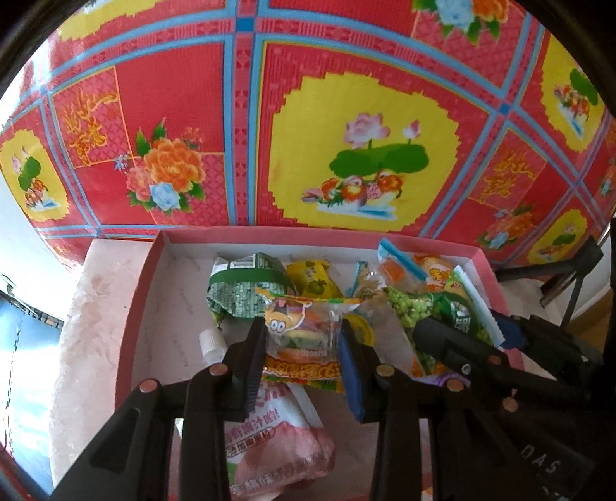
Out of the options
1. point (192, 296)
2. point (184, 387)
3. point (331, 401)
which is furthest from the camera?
point (192, 296)

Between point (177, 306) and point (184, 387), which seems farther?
point (177, 306)

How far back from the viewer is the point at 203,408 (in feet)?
0.178

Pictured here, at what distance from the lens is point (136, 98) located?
8.3cm

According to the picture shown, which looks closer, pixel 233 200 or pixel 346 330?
pixel 346 330

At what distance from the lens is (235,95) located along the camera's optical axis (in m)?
0.095

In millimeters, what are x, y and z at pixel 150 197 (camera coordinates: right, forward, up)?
(-111, 138, 39)

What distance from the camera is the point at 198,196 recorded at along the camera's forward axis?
0.143 metres

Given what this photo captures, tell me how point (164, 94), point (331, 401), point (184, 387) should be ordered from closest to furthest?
point (184, 387) → point (164, 94) → point (331, 401)

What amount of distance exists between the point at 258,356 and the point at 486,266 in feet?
0.697

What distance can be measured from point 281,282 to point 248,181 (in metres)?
0.065

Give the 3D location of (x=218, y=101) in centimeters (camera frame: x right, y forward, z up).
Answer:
(-4.4, 9.6, 7.6)

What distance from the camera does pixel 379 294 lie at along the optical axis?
147 millimetres

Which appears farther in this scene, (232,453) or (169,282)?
(169,282)

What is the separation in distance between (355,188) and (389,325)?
0.099 m

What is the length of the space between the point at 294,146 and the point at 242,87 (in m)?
0.044

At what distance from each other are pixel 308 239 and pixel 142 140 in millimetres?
130

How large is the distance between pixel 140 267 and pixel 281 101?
0.157m

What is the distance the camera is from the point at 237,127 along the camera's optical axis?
0.110 metres

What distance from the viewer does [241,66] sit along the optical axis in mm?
84

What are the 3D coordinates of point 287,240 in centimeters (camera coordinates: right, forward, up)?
(-1.4, 16.6, 0.7)

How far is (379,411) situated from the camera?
2.44 inches

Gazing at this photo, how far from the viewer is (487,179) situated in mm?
130
